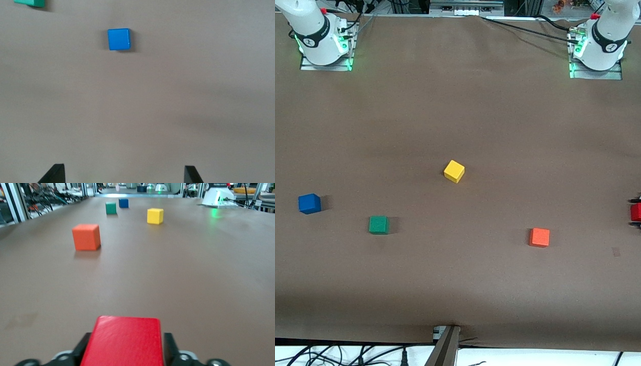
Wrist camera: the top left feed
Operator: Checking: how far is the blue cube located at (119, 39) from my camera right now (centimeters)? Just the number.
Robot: 49.2
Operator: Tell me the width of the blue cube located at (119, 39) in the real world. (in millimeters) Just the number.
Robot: 56
